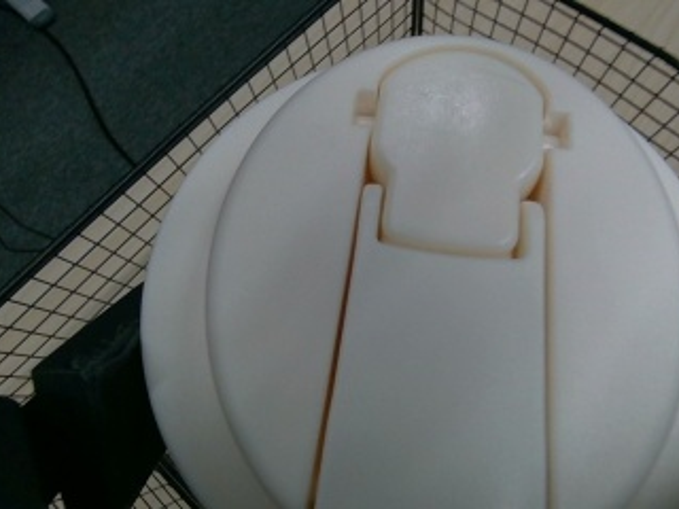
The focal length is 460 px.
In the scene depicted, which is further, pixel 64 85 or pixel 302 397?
pixel 64 85

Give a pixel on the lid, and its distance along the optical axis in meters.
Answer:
[446,287], 0.057 meters

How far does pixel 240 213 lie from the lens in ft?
0.216

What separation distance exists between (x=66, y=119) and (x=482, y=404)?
1407 mm

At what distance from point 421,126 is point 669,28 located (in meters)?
0.455

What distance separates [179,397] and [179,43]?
1.387 meters

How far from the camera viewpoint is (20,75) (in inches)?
50.30

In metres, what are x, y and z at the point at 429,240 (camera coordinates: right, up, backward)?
(0.012, 0.002, -0.060)

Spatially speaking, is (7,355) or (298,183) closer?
(298,183)

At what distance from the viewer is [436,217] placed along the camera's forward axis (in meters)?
0.061

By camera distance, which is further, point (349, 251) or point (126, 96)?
point (126, 96)

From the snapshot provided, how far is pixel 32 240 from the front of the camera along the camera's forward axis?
1124 mm

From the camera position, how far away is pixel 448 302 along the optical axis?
56mm

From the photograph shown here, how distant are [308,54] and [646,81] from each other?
292 millimetres

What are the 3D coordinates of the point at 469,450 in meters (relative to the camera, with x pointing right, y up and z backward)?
(0.015, -0.022, -0.050)

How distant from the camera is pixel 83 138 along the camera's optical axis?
1.194 metres

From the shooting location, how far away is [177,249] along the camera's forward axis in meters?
0.072

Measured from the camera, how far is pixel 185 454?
2.45 inches
